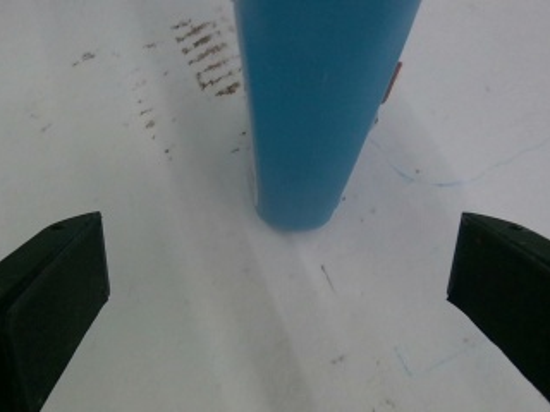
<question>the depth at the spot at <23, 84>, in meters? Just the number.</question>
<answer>0.237</answer>
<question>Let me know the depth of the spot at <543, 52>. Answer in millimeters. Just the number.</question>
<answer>248</answer>
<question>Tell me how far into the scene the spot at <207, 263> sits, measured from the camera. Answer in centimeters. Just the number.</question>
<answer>19.9</answer>
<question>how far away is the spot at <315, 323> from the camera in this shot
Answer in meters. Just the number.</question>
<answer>0.190</answer>
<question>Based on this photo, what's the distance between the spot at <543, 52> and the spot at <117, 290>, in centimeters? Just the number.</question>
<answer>29.5</answer>
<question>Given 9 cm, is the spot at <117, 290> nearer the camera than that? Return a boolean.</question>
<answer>false</answer>
